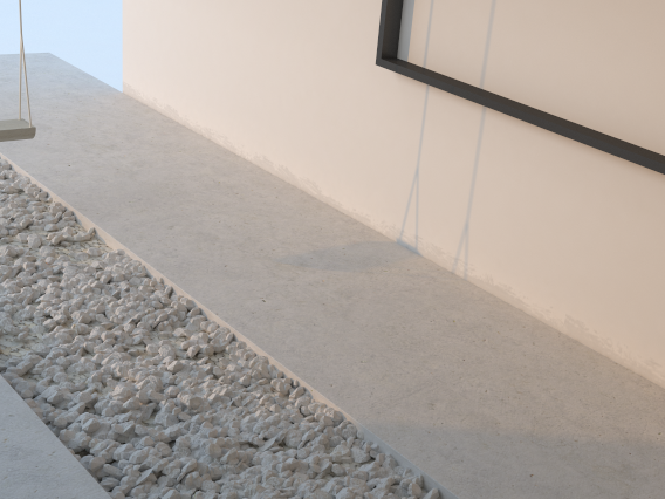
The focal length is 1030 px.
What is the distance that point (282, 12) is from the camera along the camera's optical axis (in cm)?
498

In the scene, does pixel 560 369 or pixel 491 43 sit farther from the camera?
pixel 491 43

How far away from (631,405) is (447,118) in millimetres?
1425

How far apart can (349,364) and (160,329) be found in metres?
0.71

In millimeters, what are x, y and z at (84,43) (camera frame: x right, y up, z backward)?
(-2455, 2037, -10698)

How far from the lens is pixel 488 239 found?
161 inches

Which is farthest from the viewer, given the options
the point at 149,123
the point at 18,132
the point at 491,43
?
the point at 149,123

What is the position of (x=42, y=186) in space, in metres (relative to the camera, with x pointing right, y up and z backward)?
(-1.31, 0.28, -4.84)

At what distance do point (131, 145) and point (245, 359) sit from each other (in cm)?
229

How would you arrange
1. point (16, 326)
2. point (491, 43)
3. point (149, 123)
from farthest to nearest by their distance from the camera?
point (149, 123) > point (491, 43) > point (16, 326)

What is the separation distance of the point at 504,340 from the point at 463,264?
566mm

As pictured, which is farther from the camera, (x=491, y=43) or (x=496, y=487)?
(x=491, y=43)

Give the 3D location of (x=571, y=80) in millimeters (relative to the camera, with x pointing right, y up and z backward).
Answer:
(840, 593, -3617)

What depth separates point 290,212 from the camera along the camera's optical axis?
189 inches

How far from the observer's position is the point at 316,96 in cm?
487

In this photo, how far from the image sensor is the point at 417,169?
438cm

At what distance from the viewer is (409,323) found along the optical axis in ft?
12.5

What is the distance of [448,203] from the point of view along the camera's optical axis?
4.26 metres

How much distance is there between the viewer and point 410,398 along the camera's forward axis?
130 inches

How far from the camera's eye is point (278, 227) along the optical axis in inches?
181

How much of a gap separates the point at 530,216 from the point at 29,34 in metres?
8.15

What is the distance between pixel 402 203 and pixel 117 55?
6554mm

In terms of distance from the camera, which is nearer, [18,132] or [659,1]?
[659,1]
